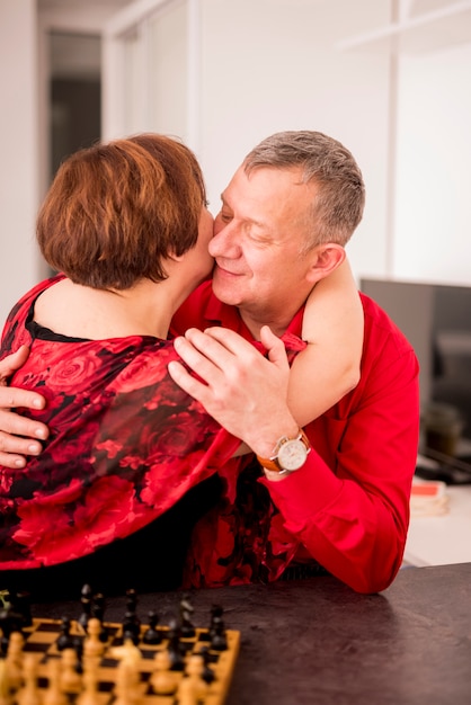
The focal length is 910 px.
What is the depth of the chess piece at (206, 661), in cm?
106.0
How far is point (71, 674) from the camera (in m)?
1.040
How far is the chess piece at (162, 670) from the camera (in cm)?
104.4
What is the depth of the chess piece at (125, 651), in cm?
108.4
